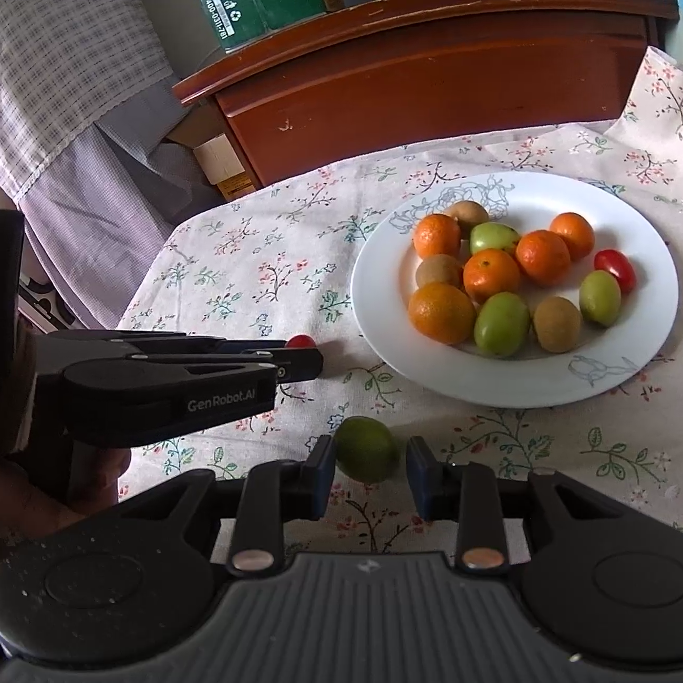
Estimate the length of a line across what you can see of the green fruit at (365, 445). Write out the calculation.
True size: about 2.7 cm
Endpoints: (362, 416), (371, 483)
Size in the image = sqrt((371 - 362)^2 + (483 - 416)^2) = 68 px
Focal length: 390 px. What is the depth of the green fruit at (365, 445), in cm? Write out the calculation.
Distance = focal length * true size / size in the image = 390 * 2.7 / 68 = 15.5 cm
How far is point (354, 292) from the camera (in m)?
0.240
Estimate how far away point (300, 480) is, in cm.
9.9
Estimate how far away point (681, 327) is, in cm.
16.7
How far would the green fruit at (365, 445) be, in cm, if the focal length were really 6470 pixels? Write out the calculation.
Distance = focal length * true size / size in the image = 6470 * 2.7 / 68 = 256.9 cm
